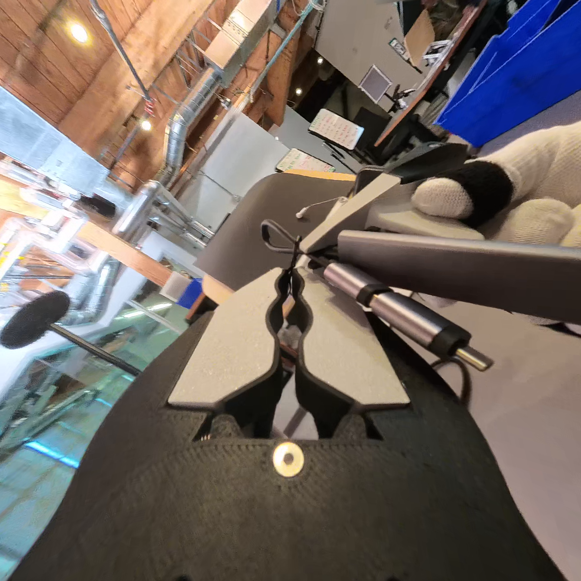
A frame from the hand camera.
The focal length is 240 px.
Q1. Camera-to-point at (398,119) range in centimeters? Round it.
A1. 208cm.

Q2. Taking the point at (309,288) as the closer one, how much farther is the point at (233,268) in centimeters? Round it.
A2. 39cm.

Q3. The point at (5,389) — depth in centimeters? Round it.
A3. 250cm.

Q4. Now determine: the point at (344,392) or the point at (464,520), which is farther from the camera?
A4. The point at (344,392).

